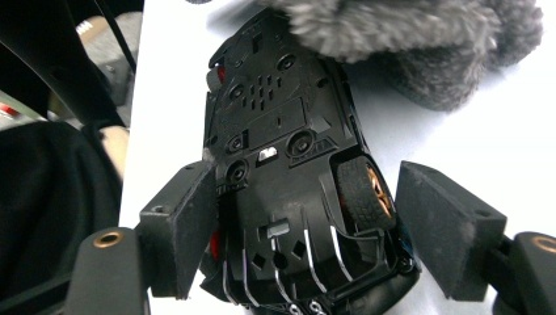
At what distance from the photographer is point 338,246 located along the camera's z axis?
0.234 feet

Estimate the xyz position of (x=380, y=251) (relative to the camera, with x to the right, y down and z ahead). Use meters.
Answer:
(0.025, 0.023, 0.069)

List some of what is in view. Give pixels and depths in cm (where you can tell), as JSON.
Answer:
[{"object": "black toy car", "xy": [276, 118], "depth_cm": 9.8}, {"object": "cloth", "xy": [420, 40]}]

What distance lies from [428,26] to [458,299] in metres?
0.079

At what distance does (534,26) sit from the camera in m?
0.115

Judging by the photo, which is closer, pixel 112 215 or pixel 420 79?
pixel 420 79

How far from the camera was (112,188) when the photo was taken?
0.253 m

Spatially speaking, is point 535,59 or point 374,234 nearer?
point 374,234

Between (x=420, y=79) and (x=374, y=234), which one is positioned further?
(x=420, y=79)

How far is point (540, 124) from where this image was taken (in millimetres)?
132

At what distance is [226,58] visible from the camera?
0.480 feet

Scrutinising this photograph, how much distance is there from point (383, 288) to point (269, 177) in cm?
4.4

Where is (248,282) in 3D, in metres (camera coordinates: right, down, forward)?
(-0.008, 0.035, 0.080)

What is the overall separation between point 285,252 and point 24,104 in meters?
1.385

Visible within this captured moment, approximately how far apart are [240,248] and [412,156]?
94mm

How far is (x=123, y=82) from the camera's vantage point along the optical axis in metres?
1.224

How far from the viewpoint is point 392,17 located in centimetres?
8.8

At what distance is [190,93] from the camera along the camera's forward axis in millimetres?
181
